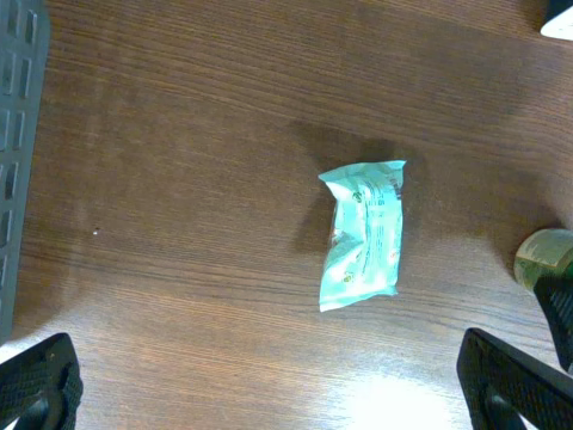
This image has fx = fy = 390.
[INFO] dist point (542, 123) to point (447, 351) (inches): 9.0
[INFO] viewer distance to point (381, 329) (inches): 14.7
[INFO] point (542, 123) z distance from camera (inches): 13.9
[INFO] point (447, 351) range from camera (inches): 15.1
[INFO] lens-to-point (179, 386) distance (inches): 14.5
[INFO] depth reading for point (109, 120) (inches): 12.6
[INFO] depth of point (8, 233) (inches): 12.0
